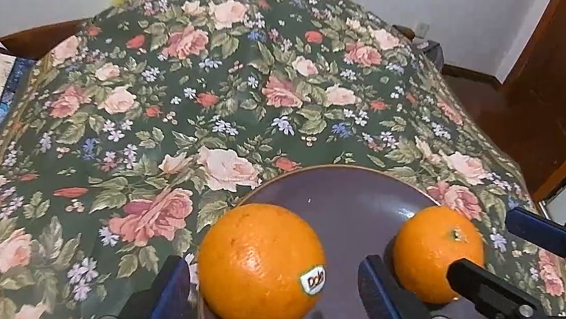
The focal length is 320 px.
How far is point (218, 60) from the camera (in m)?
0.367
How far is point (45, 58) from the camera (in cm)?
37.8
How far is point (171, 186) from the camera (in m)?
0.232
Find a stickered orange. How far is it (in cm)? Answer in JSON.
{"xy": [262, 262], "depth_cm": 14.1}
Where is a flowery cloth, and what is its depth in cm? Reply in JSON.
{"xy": [195, 92], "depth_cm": 33.4}
